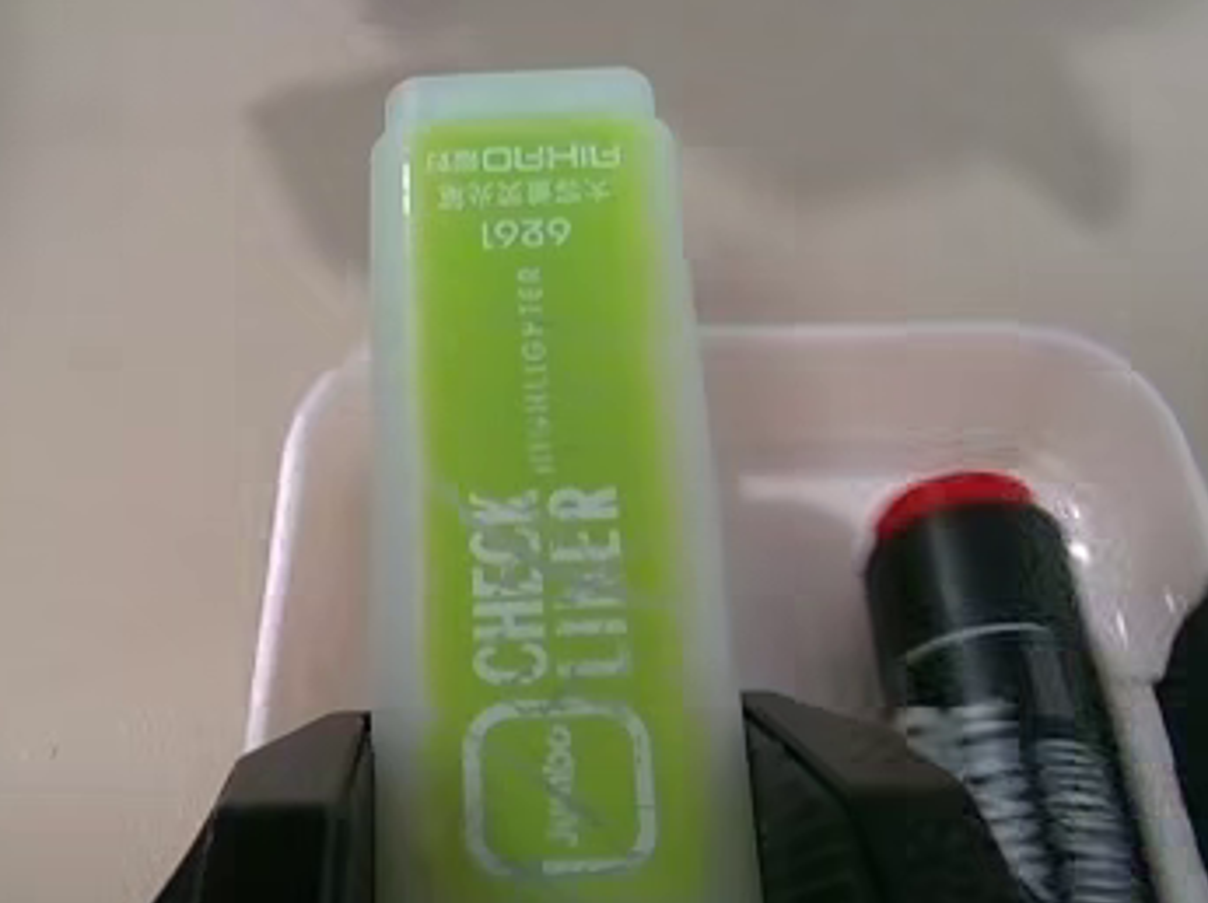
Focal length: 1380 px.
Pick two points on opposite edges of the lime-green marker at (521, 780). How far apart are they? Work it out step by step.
Physical span ≈ 2.3 cm
Edge pixels: (379, 780), (744, 780)
Span in pixels = 744 − 379 = 365 px
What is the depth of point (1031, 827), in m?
0.124
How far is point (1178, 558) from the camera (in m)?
0.152
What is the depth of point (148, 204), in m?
0.213
